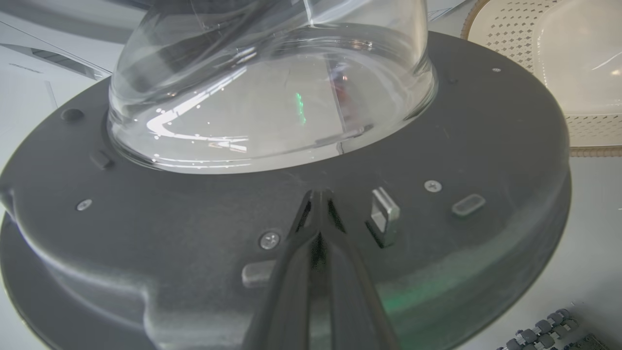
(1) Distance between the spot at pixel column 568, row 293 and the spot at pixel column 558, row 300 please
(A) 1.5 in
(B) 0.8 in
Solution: B
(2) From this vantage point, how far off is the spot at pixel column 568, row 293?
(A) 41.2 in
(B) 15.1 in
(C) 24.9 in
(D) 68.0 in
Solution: B
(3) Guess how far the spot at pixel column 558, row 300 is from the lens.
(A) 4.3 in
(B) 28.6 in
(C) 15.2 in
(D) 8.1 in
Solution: C
